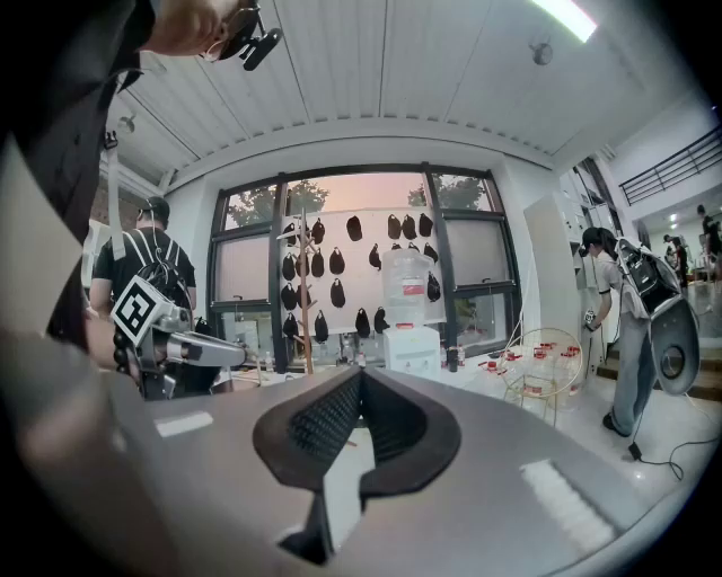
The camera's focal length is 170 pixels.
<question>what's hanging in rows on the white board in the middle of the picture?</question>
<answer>black pouch-like items</answer>
<question>What's the range from the camera to the spot at pixel (395, 325)?</question>
<answer>1.04 m.</answer>
<question>What margin of depth does the spot at pixel (377, 277) have over the spot at pixel (401, 353)?</question>
<answer>0.74 m.</answer>
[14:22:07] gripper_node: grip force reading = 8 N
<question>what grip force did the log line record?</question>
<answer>8 N</answer>
<question>Could you estimate how far the dispenser seen at (412, 351) is from the camera?</question>
<answer>0.92 m.</answer>
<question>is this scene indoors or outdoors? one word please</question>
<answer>indoors</answer>
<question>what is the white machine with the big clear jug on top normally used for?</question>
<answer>dispensing drinking water</answer>
